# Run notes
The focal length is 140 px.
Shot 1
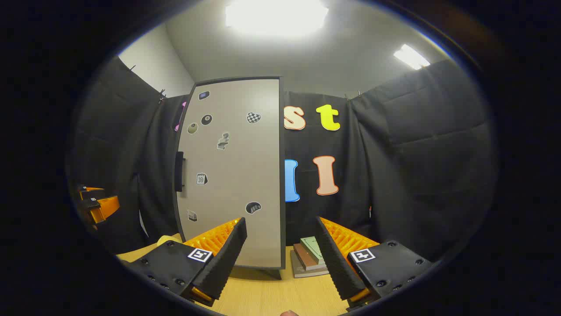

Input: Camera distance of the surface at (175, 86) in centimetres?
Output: ~139.8 centimeters
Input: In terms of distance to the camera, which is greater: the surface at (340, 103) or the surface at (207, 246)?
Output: The surface at (340, 103)
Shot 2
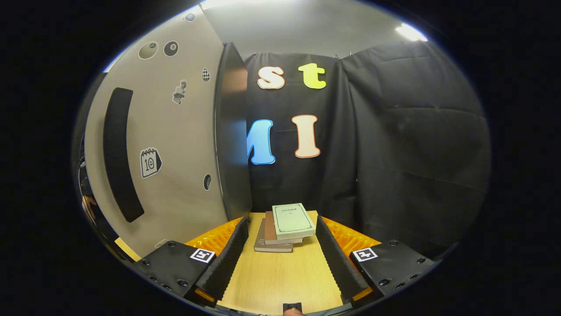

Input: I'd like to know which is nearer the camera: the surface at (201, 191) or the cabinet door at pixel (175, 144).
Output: The cabinet door at pixel (175, 144)
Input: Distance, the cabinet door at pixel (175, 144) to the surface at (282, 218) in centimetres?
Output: ~51.0 centimeters
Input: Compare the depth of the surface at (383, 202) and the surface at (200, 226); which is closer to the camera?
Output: The surface at (200, 226)
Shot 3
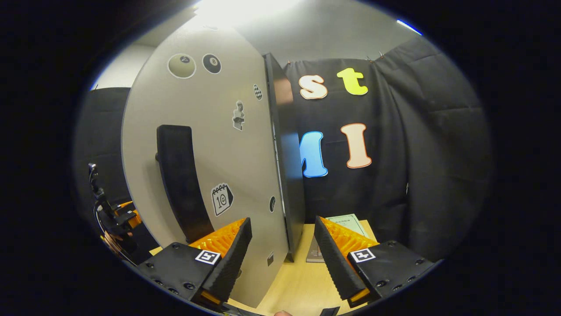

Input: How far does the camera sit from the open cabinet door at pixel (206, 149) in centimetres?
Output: ~14.2 centimeters
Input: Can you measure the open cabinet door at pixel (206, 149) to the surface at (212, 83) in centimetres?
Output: ~10.4 centimeters
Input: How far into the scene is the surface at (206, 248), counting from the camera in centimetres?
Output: ~7.5 centimeters
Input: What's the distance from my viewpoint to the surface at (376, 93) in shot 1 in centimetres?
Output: ~74.4 centimeters
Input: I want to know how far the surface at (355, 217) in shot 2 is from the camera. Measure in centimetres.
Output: ~73.2 centimeters
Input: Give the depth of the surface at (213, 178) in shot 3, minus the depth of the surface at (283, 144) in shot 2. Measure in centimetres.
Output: -68.4 centimeters
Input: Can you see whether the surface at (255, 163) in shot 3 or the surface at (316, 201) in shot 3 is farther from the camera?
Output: The surface at (316, 201) in shot 3
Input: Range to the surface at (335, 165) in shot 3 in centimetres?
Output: ~78.3 centimeters
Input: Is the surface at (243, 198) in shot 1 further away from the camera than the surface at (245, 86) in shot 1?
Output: No
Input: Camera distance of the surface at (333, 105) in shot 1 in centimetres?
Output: ~106.3 centimeters
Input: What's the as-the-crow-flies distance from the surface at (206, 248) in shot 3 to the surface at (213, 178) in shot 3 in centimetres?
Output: ~9.4 centimeters
